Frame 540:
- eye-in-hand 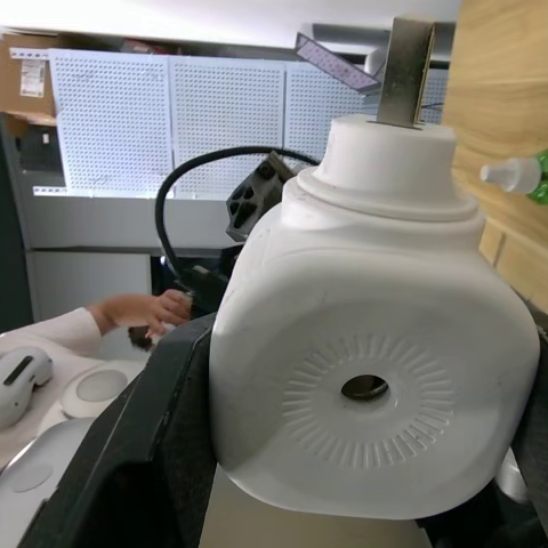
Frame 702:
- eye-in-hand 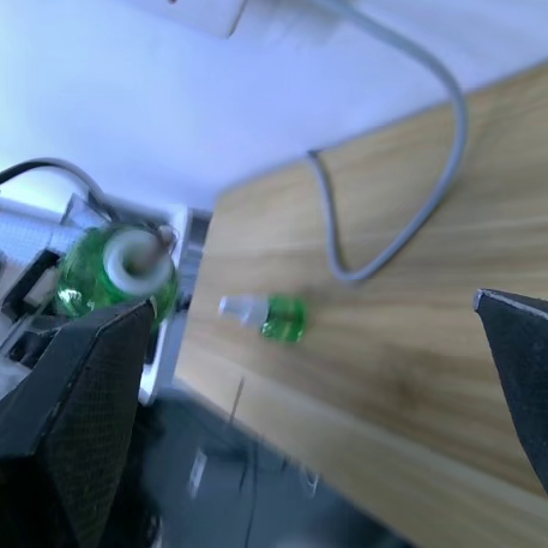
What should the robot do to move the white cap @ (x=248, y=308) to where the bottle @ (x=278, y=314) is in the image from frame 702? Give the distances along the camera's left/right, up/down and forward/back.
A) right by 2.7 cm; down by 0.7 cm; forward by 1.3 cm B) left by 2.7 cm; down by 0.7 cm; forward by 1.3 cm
A
